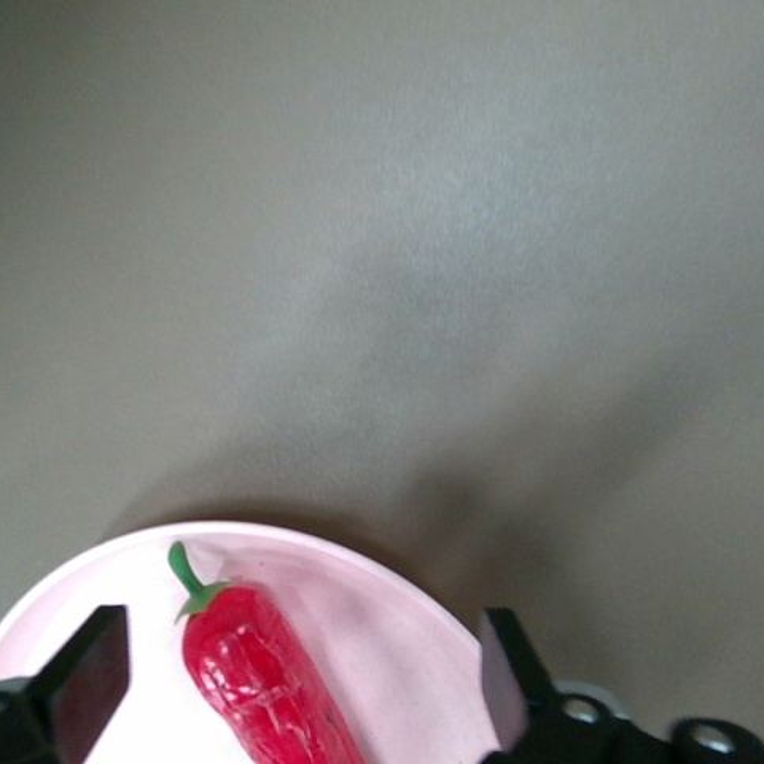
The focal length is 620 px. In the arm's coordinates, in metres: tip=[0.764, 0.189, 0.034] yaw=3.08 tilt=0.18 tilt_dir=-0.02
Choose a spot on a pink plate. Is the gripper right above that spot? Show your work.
Pink plate: at (408, 615)
Where the gripper would land: (330, 580)
Offset right in the image ≈ 0.025 m
Offset up in the image ≈ -0.010 m
Image right, in the arm's axes = (cos(yaw), sin(yaw)) = (cos(3.08), sin(3.08)) = (-0.998, 0.062)
Image up, in the arm's axes = (-sin(yaw), cos(yaw)) = (-0.062, -0.998)
Move = offset right × image right + offset up × image up = 0.025 × (-0.998, 0.062) + (-0.010) × (-0.062, -0.998) = (-0.024, 0.012) m
Target = tip + move = (0.764, 0.189) + (-0.024, 0.012) = (0.740, 0.201) m
Distance to move = √((-0.024)² + 0.012²) = 0.027 m
Lined up (within 0.02 m)? 0.027 ≥ 0.02, so no
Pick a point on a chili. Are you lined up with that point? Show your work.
Chili: at (260, 678)
Where the gripper would land: (330, 580)
Offset right in the image ≈ -0.018 m
Offset up in the image ≈ -0.025 m
Image right, in the arm's axes = (cos(yaw), sin(yaw)) = (cos(3.08), sin(3.08)) = (-0.998, 0.062)
Image up, in the arm's axes = (-sin(yaw), cos(yaw)) = (-0.062, -0.998)
Move = offset right × image right + offset up × image up = -0.018 × (-0.998, 0.062) + (-0.025) × (-0.062, -0.998) = (0.020, 0.024) m
Target = tip + move = (0.764, 0.189) + (0.020, 0.024) = (0.784, 0.213) m
Distance to move = √(0.020² + 0.024²) = 0.031 m
Lined up (within 0.02 m)? 0.031 ≥ 0.02, so no
